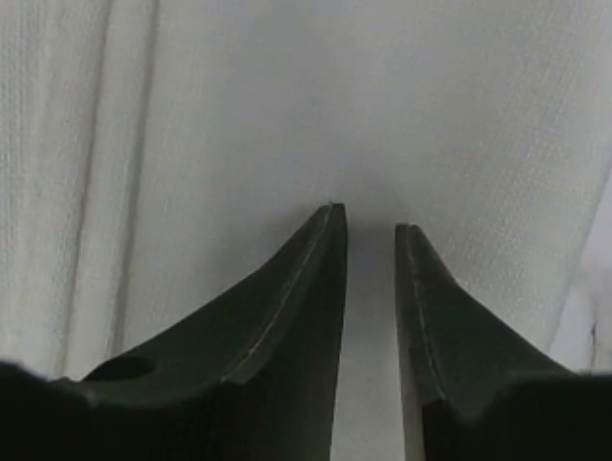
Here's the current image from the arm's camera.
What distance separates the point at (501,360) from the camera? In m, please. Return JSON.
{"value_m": 0.081}
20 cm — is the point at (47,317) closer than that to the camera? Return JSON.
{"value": true}
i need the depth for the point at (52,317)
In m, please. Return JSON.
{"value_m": 0.156}
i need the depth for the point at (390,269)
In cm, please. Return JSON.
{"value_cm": 15.8}
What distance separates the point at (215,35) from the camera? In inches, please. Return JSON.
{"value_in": 5.5}
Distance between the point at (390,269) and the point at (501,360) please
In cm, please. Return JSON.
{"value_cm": 7.7}
